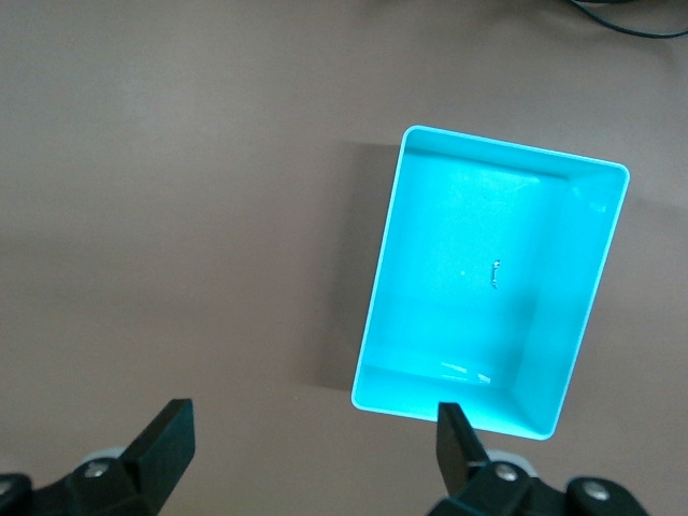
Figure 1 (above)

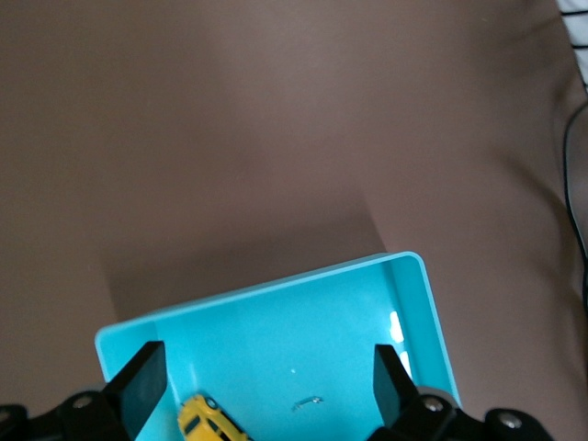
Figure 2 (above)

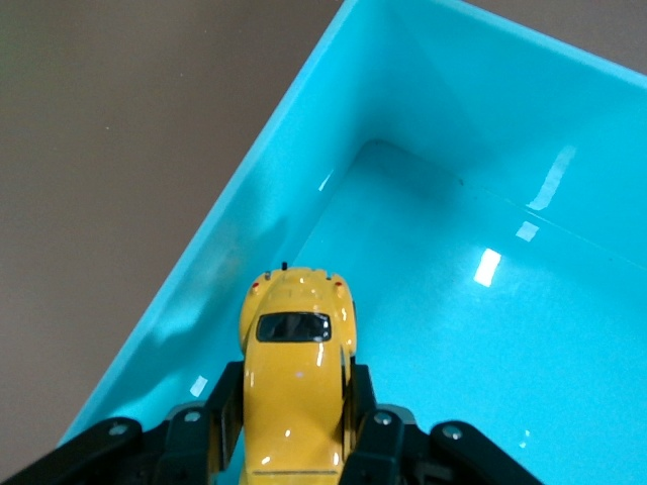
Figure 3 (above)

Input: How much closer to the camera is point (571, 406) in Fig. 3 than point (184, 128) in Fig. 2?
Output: 239 mm
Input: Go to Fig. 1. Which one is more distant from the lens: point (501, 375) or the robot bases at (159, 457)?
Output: point (501, 375)
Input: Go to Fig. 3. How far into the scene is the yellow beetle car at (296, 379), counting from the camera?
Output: approx. 136 mm
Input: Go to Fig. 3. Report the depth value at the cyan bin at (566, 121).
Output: approx. 151 mm
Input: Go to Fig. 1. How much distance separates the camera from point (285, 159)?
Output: approx. 534 mm
